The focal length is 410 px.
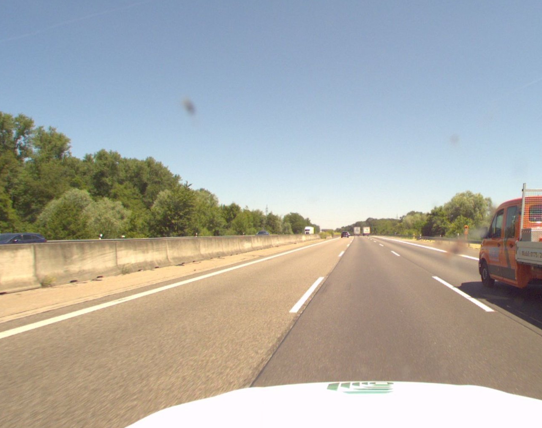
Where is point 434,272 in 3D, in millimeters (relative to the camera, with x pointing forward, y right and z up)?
(13662, 5876, -2040)

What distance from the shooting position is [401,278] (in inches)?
471

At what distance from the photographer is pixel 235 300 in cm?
926

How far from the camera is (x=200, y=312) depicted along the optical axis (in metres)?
8.09

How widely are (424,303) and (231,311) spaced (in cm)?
380

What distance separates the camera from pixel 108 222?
69.5 m

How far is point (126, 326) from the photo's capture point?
716 cm

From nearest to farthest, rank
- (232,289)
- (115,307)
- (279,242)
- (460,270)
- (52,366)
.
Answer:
(52,366) → (115,307) → (232,289) → (460,270) → (279,242)

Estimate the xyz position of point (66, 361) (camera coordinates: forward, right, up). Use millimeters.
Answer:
(5361, -2300, -1719)

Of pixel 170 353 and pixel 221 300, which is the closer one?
pixel 170 353

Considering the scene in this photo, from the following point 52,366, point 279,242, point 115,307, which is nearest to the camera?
point 52,366

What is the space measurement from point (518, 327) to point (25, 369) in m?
6.45

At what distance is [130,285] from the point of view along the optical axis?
12454 mm

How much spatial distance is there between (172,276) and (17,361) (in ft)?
30.2

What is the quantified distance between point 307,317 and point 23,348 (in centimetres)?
395

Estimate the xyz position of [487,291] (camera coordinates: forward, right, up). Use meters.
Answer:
(8.96, 5.22, -1.85)

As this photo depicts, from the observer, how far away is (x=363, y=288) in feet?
33.4

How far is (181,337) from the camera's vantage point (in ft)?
20.1

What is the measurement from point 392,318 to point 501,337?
187 centimetres

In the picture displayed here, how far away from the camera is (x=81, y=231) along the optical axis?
5845 centimetres

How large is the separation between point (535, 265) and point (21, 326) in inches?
356

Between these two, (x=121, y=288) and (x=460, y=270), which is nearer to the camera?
(x=121, y=288)

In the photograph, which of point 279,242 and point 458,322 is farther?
point 279,242
